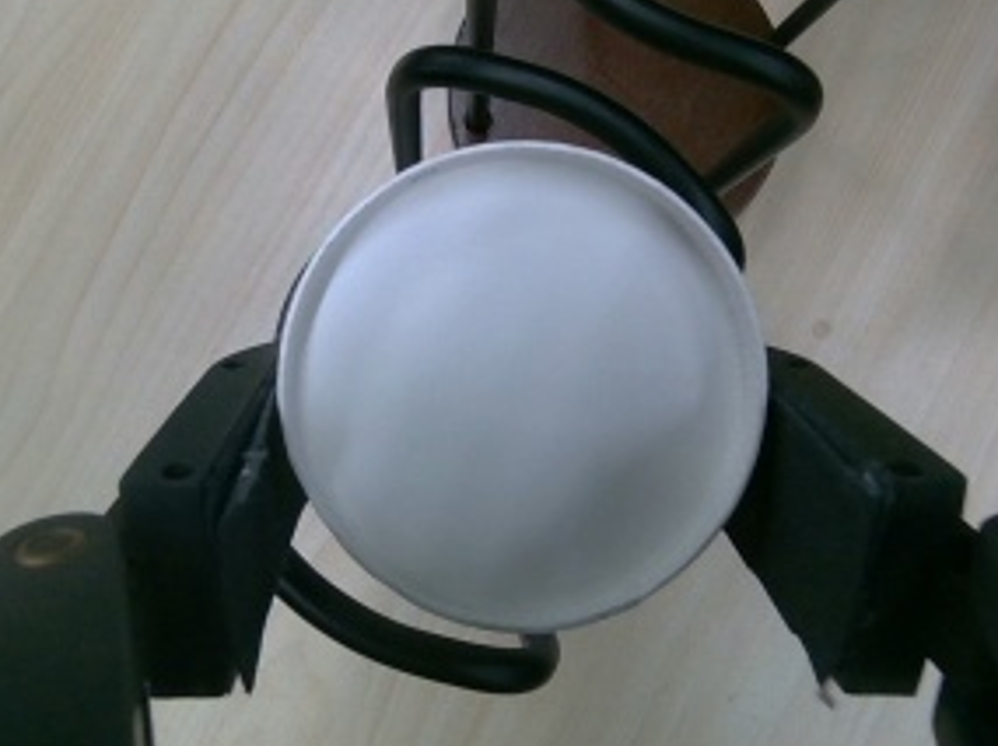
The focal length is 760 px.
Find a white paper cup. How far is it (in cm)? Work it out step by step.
Location: (523, 383)
Edge pixels: (375, 193), (671, 574)
Size in pixels = √((671 − 375)² + (574 − 193)²) = 482 px
Physical size ≈ 5.2 cm
Depth = focal length × physical size ÷ size in pixels = 760 × 5.2 ÷ 482 = 8.2 cm
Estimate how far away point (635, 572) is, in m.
0.081
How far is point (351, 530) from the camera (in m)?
0.082
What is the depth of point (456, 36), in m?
0.243
